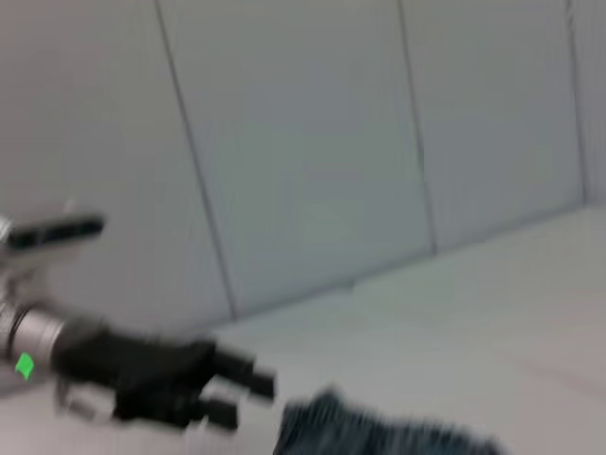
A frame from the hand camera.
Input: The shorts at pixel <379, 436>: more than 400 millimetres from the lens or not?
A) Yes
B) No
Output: A
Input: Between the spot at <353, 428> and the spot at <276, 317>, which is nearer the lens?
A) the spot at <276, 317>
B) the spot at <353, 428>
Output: B
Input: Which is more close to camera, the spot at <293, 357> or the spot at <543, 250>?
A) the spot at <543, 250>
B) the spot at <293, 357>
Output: B
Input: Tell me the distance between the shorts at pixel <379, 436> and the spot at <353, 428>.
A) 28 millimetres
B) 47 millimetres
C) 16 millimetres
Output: A
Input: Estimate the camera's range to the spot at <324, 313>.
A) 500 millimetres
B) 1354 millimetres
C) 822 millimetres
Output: C
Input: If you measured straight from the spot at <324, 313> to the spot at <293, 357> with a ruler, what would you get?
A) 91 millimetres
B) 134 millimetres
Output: B
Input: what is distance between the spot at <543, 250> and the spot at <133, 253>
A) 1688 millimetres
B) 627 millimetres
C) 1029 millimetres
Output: B
